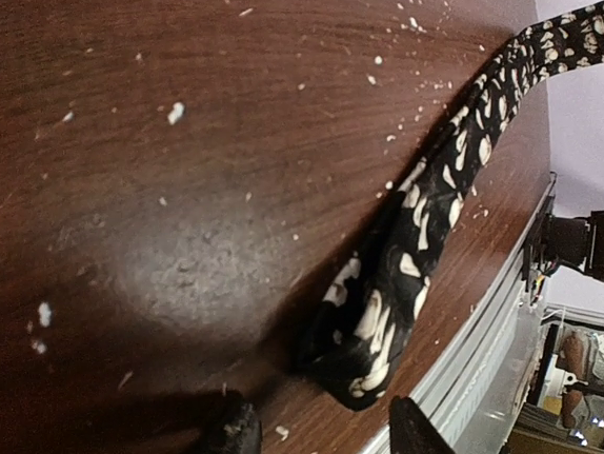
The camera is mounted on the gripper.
**Check: the surface at <335, 351> nearer than 200 millimeters to camera? Reply YES or NO.**
YES

**Where along the depth axis is the metal rail at <500, 338>, counting from the camera, in millimetres? Tell me briefly.**
Around 296 millimeters.

**Find which of the surface at <120, 211> and the surface at <245, 328> lies farther from the camera. Tell me briefly.**
The surface at <245, 328>, it's more distant.

**How far off is the surface at <336, 22> from whoever took this picture, in millimetres? Tell me briefly.**
Around 102 millimeters.

**I'd like to know which is nearer the camera: the surface at <308, 376> or the surface at <451, 100>. Tell me briefly.**
Closer: the surface at <308, 376>

**Give me the depth of the surface at <600, 43>. Report lengths in millimetres. Tell me briefly.**
Estimated at 218 millimeters.

